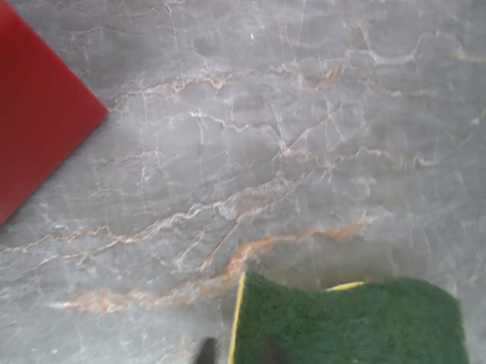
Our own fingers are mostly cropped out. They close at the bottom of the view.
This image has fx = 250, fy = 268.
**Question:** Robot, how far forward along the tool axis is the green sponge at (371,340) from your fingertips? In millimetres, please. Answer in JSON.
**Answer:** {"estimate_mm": 34}

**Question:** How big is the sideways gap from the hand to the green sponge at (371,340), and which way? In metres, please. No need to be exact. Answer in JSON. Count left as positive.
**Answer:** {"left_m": -0.07}

